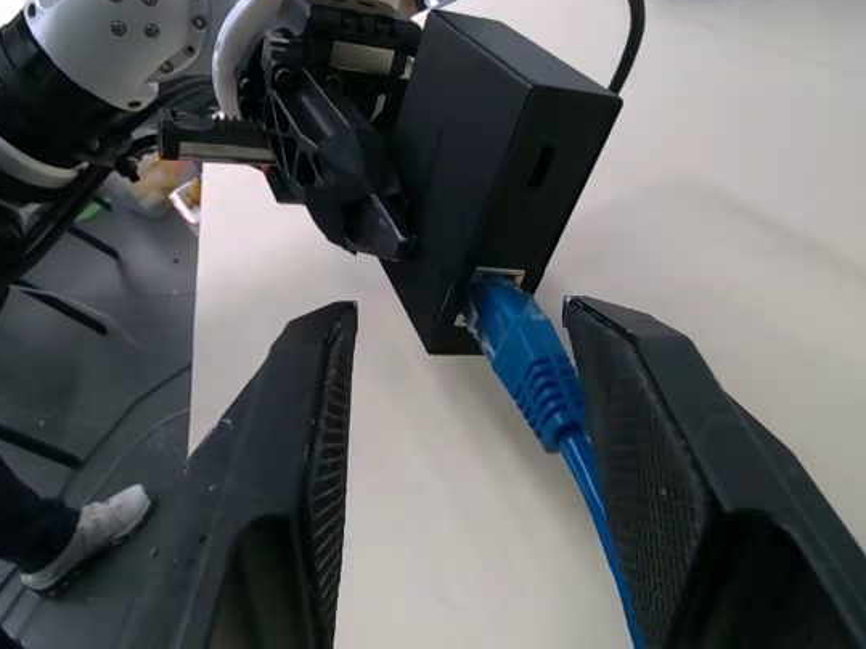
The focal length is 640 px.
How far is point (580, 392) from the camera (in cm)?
10.6
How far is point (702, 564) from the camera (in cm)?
5.9
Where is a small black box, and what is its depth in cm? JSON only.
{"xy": [503, 127], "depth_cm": 10.9}
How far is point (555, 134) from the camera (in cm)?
10.9
